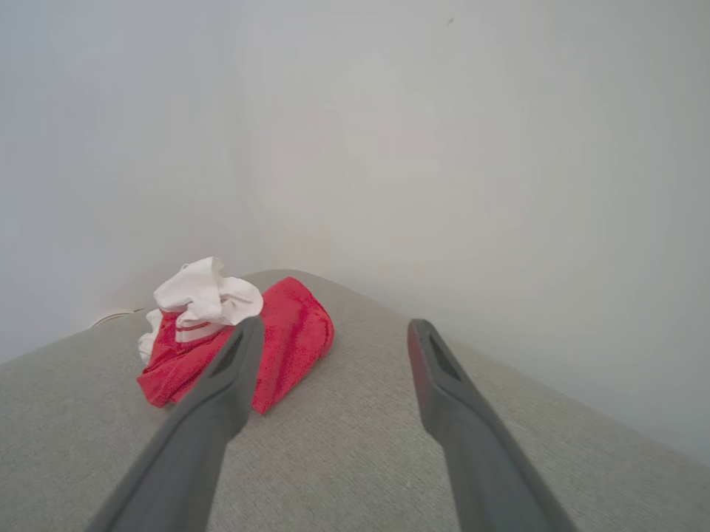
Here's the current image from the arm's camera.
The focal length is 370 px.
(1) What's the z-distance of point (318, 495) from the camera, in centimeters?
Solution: 23.9 centimeters
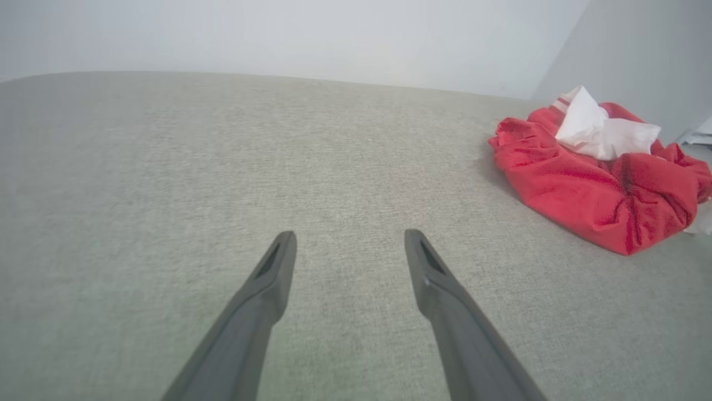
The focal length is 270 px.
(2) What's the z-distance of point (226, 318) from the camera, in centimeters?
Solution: 6.7 centimeters
